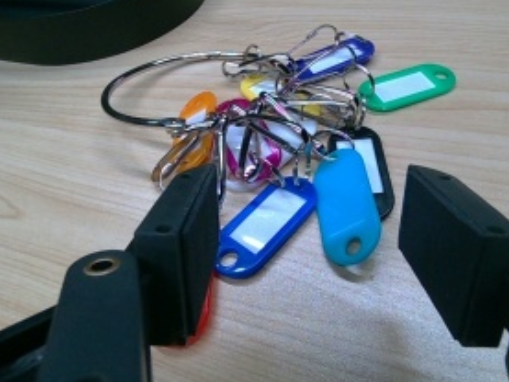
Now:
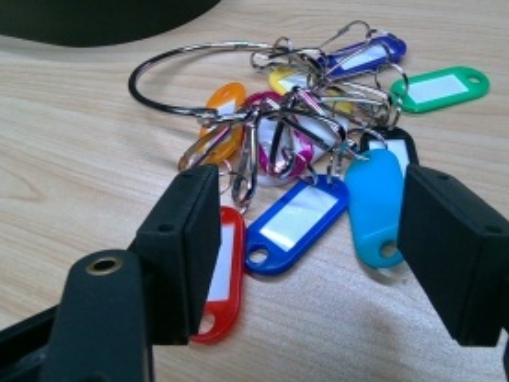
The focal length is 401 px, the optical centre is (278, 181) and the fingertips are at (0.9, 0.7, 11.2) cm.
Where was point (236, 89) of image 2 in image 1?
[207, 97]
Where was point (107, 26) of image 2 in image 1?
[84, 43]
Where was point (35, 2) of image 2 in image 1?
[18, 24]
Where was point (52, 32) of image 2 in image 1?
[33, 51]
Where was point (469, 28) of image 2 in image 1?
[437, 26]
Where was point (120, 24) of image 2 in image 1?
[98, 41]
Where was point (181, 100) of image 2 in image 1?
[156, 112]
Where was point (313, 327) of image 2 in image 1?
[282, 327]
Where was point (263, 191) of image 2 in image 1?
[234, 196]
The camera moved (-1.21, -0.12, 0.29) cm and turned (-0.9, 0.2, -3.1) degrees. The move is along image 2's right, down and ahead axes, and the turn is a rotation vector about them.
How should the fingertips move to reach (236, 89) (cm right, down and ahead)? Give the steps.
Match in image 1: (207, 97)
Lens distortion: small
Corrected for the turn = (207, 97) rotated by (0.9, -0.2, 3.1) degrees = (210, 87)
Parallax in x = 210 - 236 = -26 px
Pixels from centre = 210 - 278 = -68 px
Depth = (focal length · move right - pixels from centre · move ahead) / parallax = (401 · (-1.21) - (-68) · 0.29) / (-26) = (-485.21 - (-19.72)) / (-26) = -465.49 / (-26) = 17.9 cm
Right of the camera = (x - centre x) · depth / focal length = (236 - 278) · 17.9 / 401 = -1.9 cm
Down from the camera = (y - centre y) · depth / focal length = (89 - 181) · 17.9 / 401 = -4.1 cm
From the fingertips = (right, down, depth) - fingertips = (-1.9, -4.1, 17.9) - (0.9, 0.7, 11.2) = (-2.8, -4.8, 6.7) cm
Between the fingers? no
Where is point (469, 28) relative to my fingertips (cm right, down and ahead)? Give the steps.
Match in image 1: (437, 26)
Lens distortion: small
Corrected for the turn = (437, 26) rotated by (0.9, -0.2, 3.1) degrees = (445, 28)
Parallax in x = 445 - 469 = -24 px
Pixels from centre = 445 - 278 = 167 px
Depth = (focal length · move right - pixels from centre · move ahead) / parallax = (401 · (-1.21) - 167 · 0.29) / (-24) = (-485.21 - 48.43) / (-24) = -533.64 / (-24) = 22.2 cm
Right of the camera ≈ 10.7 cm
Down from the camera ≈ -8.6 cm
From the fingertips = (right, down, depth) - fingertips = (10.7, -8.6, 22.2) - (0.9, 0.7, 11.2) = (9.8, -9.3, 11.0) cm
Between the fingers? no
